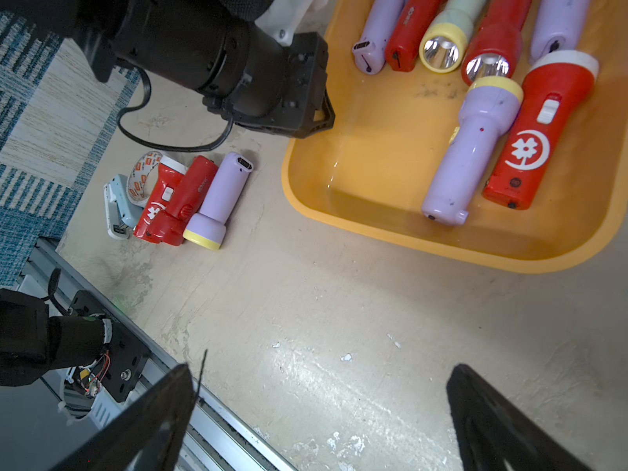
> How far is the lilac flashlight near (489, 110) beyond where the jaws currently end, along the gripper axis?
About 19.0 centimeters.
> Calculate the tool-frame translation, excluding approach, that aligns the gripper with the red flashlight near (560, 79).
19.4 centimeters right and 9.7 centimeters up.
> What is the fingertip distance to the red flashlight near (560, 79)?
About 28.5 centimeters.
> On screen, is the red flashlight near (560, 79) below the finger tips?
No.
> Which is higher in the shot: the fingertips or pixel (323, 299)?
Pixel (323, 299).
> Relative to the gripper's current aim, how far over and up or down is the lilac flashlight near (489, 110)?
14.5 centimeters right and 7.5 centimeters up.
